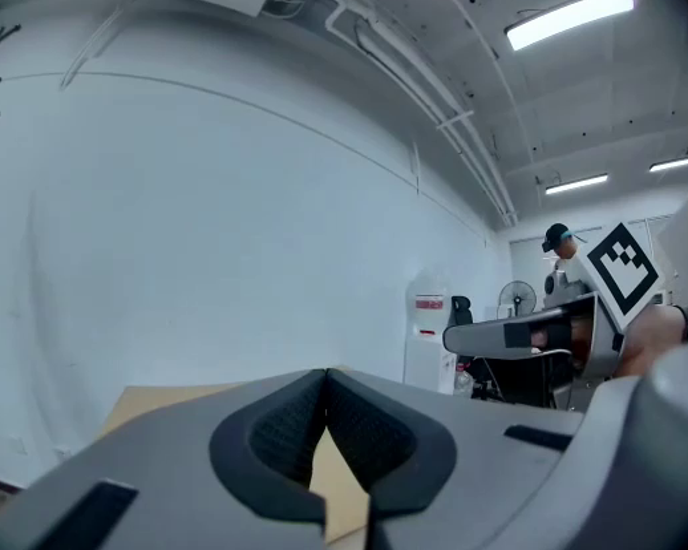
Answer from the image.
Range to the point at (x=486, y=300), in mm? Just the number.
3458

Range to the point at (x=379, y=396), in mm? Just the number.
75

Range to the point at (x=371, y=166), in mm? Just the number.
1619

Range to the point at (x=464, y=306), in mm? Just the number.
2423

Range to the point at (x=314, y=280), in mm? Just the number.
1113

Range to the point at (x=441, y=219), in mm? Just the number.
2428

